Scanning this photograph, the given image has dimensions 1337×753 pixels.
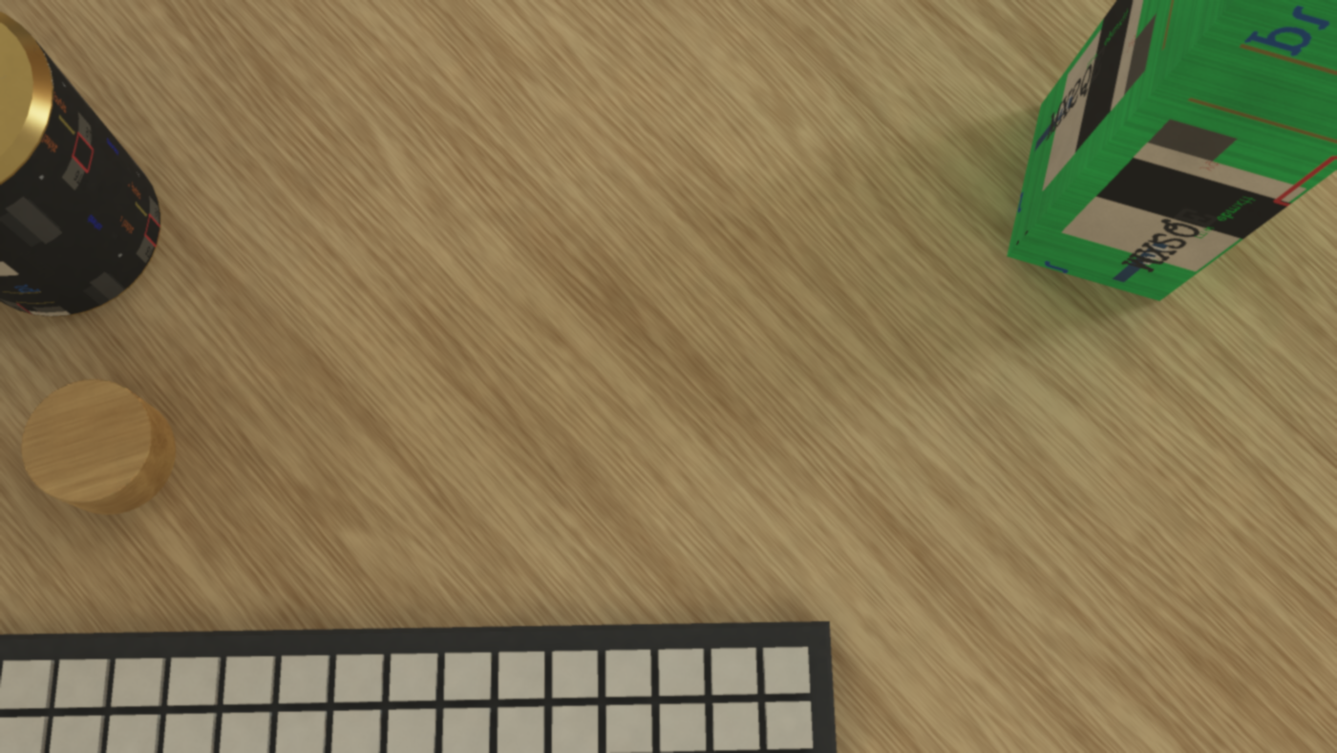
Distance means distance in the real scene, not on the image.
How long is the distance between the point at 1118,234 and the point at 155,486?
1.226 feet

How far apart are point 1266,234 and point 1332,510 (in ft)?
0.388

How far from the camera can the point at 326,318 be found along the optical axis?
0.482 metres

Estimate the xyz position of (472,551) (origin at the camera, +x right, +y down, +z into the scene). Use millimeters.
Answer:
(-74, 66, 460)

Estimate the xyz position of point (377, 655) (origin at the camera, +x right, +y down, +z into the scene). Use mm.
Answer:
(-103, 99, 432)

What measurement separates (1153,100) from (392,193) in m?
0.289

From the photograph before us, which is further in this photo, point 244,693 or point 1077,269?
point 1077,269

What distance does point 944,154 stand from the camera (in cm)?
51.8

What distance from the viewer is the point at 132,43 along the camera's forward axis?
0.509 m

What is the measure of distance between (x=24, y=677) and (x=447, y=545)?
15.0cm

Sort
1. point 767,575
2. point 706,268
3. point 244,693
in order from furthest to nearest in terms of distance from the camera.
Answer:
point 706,268, point 767,575, point 244,693

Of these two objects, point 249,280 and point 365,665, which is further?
point 249,280

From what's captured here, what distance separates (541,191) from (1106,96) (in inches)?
8.66

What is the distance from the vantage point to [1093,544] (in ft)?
1.561

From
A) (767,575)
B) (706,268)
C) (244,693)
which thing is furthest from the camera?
(706,268)

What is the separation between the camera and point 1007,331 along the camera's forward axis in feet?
1.633

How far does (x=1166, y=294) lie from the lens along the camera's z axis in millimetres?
497

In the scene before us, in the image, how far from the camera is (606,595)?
1.506 feet

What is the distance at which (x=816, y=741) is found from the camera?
43.6 centimetres

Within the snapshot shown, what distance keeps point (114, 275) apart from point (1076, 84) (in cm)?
37.6

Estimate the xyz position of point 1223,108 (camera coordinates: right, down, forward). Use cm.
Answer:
(16.9, -8.2, 37.1)

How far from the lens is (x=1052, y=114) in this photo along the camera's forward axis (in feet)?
1.634
